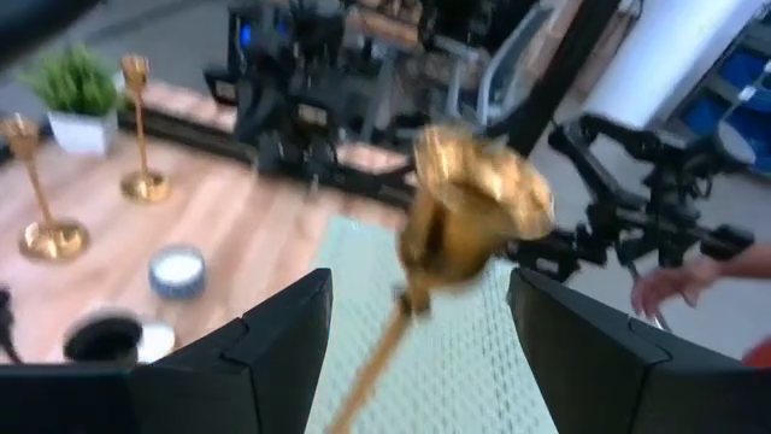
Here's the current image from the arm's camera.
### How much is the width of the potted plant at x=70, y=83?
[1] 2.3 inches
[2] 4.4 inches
[2]

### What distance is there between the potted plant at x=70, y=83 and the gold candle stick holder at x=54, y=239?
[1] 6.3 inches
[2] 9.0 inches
[2]

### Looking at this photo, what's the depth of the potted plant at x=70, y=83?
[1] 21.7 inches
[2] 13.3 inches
[1]

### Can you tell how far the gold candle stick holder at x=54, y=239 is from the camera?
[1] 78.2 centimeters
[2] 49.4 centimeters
[2]

